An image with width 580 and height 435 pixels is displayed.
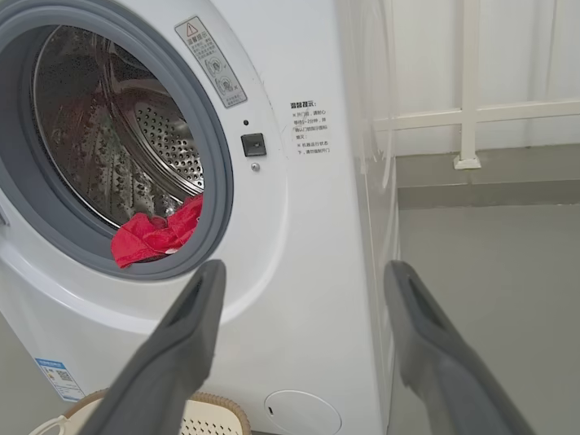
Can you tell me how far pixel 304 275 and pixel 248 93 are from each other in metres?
0.18

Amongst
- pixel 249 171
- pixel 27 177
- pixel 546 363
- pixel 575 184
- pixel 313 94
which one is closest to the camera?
pixel 313 94

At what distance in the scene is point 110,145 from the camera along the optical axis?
0.71m

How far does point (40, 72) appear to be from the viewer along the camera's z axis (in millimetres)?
487

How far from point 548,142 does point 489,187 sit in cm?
25.1

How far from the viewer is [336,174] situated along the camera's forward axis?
13.41 inches

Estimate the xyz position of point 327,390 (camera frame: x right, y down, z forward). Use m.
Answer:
(0.046, 0.209, 0.480)

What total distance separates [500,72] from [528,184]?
0.952 feet

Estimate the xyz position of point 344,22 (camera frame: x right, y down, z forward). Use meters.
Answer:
(0.041, -0.147, 0.296)

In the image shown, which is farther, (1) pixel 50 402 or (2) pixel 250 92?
(1) pixel 50 402

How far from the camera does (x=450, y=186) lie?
1046 mm

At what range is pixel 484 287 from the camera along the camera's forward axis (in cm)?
79.7

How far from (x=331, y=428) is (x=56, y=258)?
0.43 meters

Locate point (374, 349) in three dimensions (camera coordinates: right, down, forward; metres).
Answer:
(0.091, 0.143, 0.430)

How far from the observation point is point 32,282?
54.6 cm

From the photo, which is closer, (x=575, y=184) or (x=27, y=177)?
(x=27, y=177)

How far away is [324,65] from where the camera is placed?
300mm

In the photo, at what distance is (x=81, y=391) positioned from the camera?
0.66m

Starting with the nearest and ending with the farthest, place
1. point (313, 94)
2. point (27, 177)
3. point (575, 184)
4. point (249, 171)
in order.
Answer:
point (313, 94)
point (249, 171)
point (27, 177)
point (575, 184)

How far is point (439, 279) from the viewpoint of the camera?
84.2 cm

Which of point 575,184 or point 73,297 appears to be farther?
point 575,184

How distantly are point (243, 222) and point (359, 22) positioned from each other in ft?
0.72

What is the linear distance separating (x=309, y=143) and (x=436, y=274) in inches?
24.93
